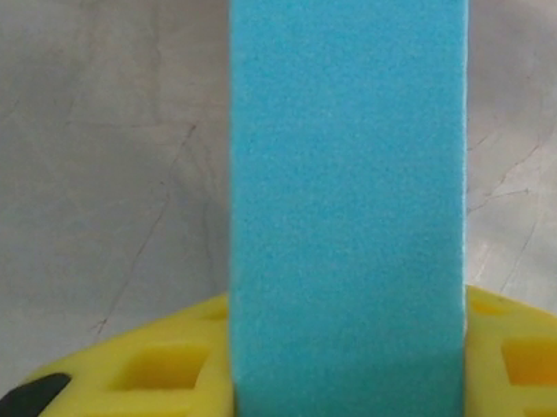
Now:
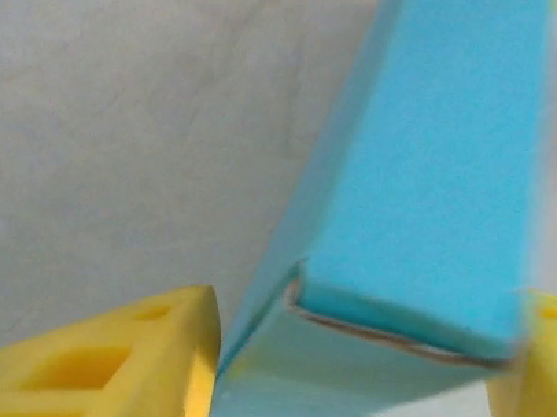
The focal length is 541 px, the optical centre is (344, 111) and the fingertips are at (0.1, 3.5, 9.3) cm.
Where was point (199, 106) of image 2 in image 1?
[73, 94]
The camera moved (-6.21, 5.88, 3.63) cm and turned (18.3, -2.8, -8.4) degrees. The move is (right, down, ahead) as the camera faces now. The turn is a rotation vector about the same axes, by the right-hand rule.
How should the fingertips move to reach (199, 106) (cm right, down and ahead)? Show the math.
Match in image 1: (73, 94)
Lens distortion: small
Corrected for the turn = (73, 94) rotated by (-18.3, 2.8, 8.4) degrees = (91, 230)
Disparity in y = 230 - 106 = 124 px
Pixels from centre = 230 - 111 = 119 px
Depth = (focal length · move down - pixels from centre · move ahead) / disparity = (541 · 5.88 - 119 · 3.63) / 124 = (3181.08 - 431.97) / 124 = 2749.11 / 124 = 22.2 cm
Right of the camera = (x - centre x) · depth / focal length = (199 - 344) · 22.2 / 541 = -6.0 cm
Down from the camera = (y - centre y) · depth / focal length = (106 - 111) · 22.2 / 541 = -0.2 cm
Offset = (right, down, depth) - fingertips = (-6.0, -0.2, 22.2) - (0.1, 3.5, 9.3) = (-6.1, -3.7, 12.9) cm
Between the fingers? no
